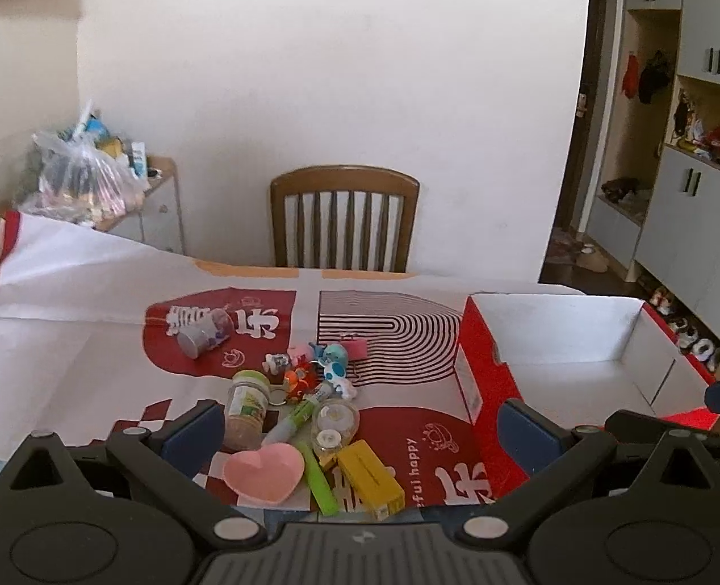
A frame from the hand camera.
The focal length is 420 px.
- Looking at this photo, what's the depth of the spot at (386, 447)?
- 404 millimetres
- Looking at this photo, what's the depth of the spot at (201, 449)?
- 116 millimetres
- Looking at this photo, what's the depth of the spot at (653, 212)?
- 2110 millimetres
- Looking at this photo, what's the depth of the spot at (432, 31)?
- 1048 millimetres
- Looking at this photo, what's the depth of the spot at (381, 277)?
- 715 millimetres
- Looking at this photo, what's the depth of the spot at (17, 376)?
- 424 millimetres
